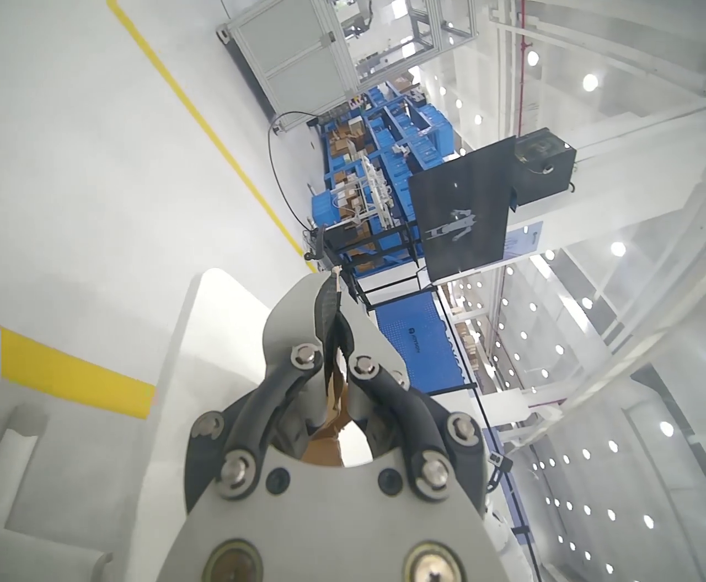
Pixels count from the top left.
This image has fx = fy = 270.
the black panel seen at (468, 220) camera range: 2.36 m
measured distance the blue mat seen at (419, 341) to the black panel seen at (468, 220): 1.86 m
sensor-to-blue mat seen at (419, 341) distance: 3.66 m
